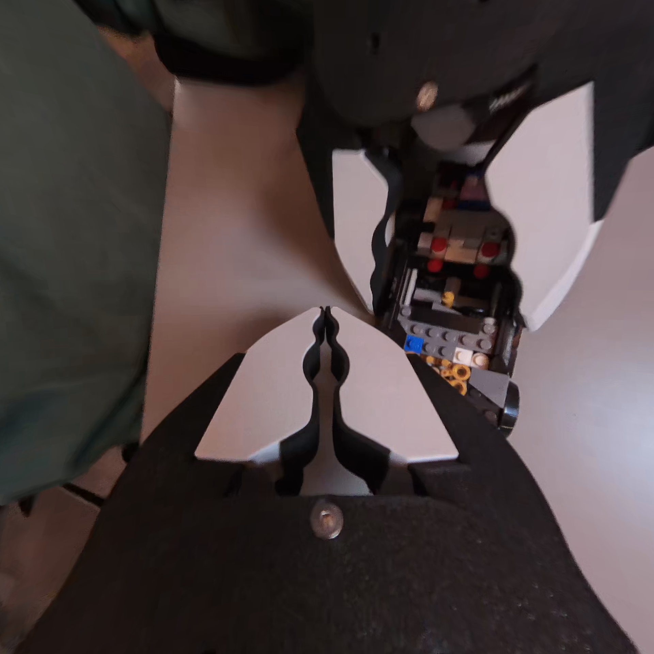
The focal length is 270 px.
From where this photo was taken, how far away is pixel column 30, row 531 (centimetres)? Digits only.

30.5

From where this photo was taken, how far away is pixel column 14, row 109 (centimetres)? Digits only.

16.8

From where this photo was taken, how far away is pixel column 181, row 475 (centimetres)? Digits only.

6.0

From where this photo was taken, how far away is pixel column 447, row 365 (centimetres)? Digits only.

13.6

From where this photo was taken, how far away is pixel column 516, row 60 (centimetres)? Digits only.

7.4

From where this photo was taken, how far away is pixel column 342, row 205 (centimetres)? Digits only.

12.8

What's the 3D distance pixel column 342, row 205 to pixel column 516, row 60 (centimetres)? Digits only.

7.1

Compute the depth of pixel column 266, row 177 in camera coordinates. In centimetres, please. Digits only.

22.9

